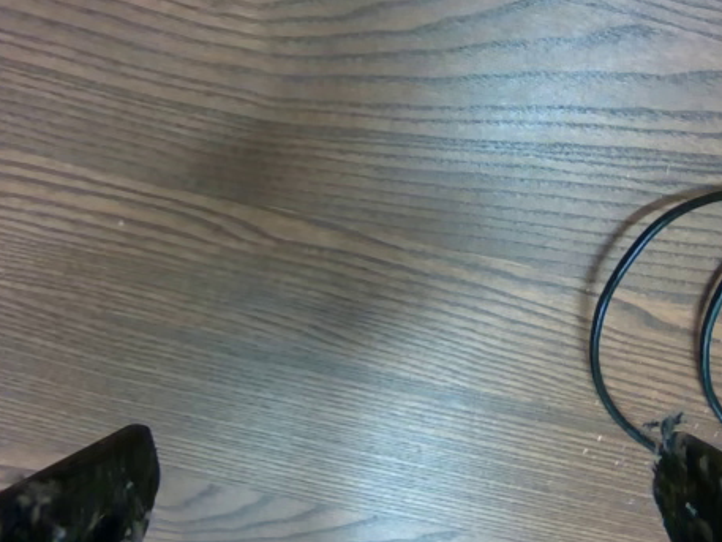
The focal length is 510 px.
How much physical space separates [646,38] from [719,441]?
0.720ft

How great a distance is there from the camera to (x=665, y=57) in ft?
0.720

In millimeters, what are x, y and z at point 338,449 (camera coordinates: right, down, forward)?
(-11, 100, 288)

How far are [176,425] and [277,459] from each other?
2.29 inches

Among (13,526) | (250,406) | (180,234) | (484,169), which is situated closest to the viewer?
(13,526)

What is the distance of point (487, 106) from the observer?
0.762 ft

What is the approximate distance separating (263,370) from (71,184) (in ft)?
0.424

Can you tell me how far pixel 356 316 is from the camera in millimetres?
265

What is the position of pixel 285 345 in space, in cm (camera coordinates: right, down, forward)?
(-3.9, 3.9, 27.3)

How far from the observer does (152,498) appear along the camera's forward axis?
3.91 inches

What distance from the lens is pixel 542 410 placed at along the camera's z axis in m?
0.271

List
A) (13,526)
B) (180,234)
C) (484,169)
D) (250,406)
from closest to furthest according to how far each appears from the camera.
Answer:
(13,526)
(484,169)
(180,234)
(250,406)

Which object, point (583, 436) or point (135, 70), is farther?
point (583, 436)

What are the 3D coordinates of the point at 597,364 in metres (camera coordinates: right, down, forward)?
(0.124, 0.049, 0.257)

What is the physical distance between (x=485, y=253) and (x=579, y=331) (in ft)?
0.215

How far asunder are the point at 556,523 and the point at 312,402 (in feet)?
0.531

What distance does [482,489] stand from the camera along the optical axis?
0.288 m

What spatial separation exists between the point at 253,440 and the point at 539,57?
0.245 metres

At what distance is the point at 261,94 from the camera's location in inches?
9.45

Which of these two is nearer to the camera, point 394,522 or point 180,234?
point 180,234

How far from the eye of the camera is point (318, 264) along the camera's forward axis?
0.260 metres

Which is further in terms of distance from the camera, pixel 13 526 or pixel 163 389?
pixel 163 389

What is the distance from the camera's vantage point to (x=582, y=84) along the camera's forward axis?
0.741 feet
